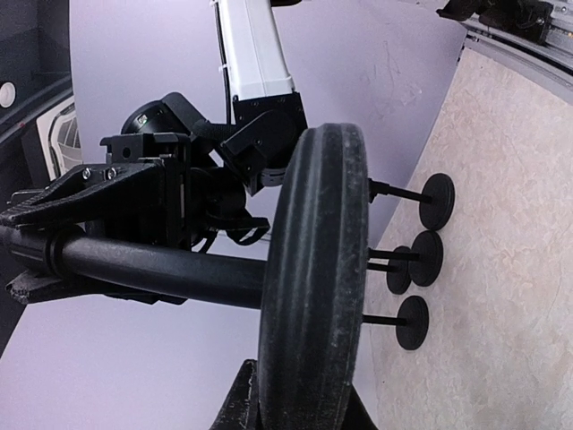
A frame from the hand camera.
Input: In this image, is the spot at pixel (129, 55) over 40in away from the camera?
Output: no
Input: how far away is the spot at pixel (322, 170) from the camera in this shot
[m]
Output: 0.060
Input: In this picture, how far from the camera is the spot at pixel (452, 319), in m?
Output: 0.461
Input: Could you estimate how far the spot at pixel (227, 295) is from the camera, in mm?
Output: 99
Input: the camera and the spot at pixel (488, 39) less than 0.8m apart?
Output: yes
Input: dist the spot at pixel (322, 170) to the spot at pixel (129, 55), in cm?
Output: 75.4
